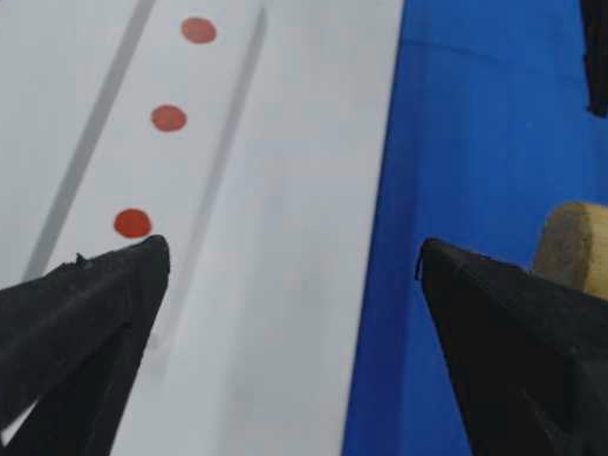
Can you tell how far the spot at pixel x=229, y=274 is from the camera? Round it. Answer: 35 cm
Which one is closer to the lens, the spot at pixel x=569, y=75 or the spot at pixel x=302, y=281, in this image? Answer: the spot at pixel x=302, y=281
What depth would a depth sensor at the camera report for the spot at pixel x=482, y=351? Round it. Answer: 13 cm
